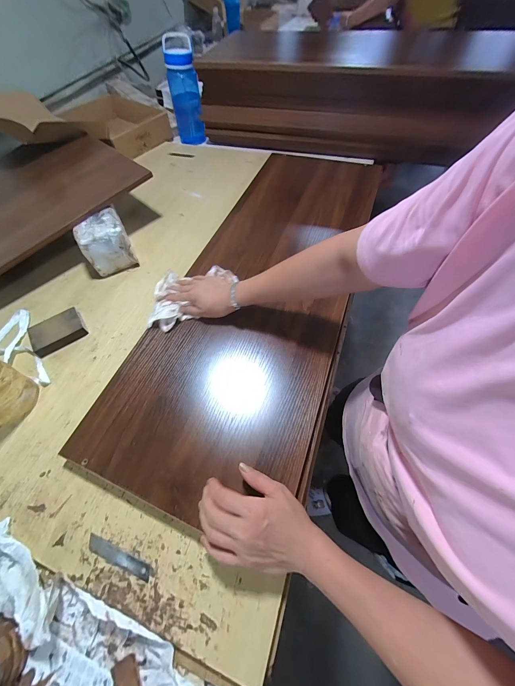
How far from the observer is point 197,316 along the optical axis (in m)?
0.540

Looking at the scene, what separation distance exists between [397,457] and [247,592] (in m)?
0.254

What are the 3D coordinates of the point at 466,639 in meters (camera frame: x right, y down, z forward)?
(0.182, 0.258, 0.265)

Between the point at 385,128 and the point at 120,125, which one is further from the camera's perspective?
the point at 120,125

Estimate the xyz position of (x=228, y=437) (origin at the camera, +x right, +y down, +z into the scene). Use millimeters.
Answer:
(-46, 144, 434)

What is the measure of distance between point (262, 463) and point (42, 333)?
1.650 ft

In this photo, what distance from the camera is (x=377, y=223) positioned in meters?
0.289

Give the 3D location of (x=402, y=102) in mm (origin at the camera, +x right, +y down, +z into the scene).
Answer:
(394, -659, 725)

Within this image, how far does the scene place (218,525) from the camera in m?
0.339

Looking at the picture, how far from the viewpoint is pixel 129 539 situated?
0.394 metres

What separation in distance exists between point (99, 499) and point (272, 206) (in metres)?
0.746

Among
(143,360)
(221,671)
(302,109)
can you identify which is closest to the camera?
(221,671)

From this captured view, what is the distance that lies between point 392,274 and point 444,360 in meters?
0.105

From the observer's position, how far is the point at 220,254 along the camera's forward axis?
62.5cm

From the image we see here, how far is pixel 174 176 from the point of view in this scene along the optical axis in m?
0.856

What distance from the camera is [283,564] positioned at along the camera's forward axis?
33.5 cm

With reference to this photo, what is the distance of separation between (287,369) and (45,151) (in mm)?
938

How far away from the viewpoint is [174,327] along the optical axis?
532mm

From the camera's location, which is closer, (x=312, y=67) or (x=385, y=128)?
(x=312, y=67)

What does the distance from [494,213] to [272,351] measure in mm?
362

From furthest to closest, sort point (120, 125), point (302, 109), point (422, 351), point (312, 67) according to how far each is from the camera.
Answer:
point (120, 125) > point (302, 109) > point (312, 67) > point (422, 351)

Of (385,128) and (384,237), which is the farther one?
(385,128)

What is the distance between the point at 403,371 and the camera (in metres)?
0.274
